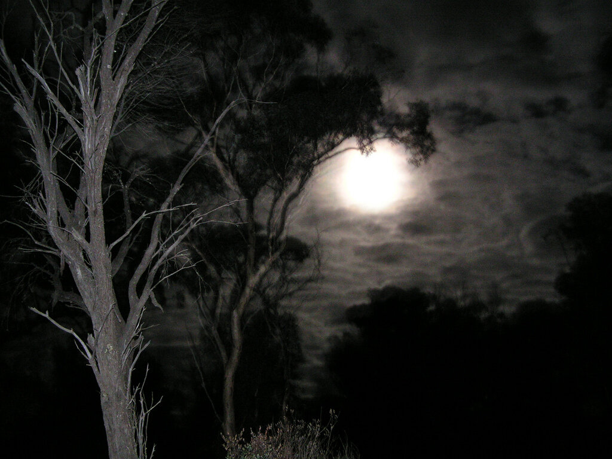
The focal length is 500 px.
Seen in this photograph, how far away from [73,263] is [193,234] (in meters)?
7.60

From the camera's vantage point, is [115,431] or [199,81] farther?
[199,81]

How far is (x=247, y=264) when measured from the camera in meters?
11.6

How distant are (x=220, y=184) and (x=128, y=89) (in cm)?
608

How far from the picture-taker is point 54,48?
17.3ft

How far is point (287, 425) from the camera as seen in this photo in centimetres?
694

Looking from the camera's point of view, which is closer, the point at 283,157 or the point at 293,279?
the point at 283,157

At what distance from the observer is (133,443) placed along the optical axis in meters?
4.86

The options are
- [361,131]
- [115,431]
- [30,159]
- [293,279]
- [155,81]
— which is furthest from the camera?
[293,279]

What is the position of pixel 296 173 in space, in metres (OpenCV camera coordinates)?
(-0.23, -1.30, 11.59)

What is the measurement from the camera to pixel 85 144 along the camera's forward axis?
5.20 metres

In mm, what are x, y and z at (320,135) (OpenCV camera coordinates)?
(311, -2068, 11117)

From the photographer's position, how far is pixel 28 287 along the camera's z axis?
30.8 ft

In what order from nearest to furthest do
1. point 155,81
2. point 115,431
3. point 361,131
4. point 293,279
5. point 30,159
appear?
point 115,431 < point 30,159 < point 155,81 < point 361,131 < point 293,279

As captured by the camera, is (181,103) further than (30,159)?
Yes

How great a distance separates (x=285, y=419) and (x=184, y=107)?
22.2 feet

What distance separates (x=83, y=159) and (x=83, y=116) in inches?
18.1

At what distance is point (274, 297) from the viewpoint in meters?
15.0

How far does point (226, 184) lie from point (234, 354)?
4.01 metres

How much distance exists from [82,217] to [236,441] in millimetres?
3728

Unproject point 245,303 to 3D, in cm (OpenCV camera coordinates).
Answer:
(-136, 166, 1128)

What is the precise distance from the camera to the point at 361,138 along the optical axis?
35.9 ft

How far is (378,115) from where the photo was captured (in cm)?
1105
